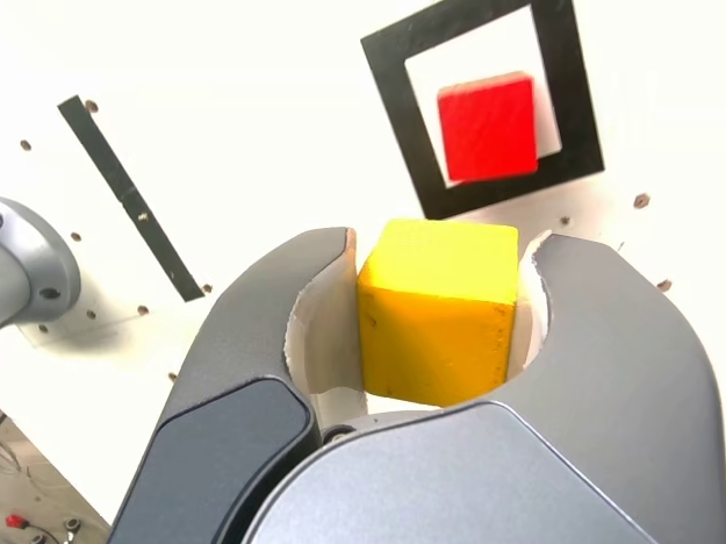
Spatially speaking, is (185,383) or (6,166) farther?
(6,166)

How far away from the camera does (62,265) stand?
12.84 inches

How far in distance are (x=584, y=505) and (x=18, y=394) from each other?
1.749 ft

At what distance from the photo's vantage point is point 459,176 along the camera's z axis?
8.50 inches

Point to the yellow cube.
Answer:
(438, 309)

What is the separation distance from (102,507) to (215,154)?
459mm

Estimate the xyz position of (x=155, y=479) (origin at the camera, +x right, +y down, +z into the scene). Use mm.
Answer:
(-29, 29, 62)

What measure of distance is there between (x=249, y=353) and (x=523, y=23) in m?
0.209

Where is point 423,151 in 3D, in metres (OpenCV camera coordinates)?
(0.033, -0.066, 0.249)

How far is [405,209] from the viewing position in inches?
10.54

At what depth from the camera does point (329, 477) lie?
5.6 cm

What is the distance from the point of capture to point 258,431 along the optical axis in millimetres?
66

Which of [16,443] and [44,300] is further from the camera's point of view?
[16,443]

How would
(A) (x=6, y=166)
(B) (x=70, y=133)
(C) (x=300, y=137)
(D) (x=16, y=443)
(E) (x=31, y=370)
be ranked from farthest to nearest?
(D) (x=16, y=443) → (E) (x=31, y=370) → (A) (x=6, y=166) → (B) (x=70, y=133) → (C) (x=300, y=137)

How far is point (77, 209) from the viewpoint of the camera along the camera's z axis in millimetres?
312

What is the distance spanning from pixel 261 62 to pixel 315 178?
0.224 ft

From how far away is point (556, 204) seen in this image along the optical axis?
0.249 metres

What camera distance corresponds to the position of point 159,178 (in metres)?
0.288
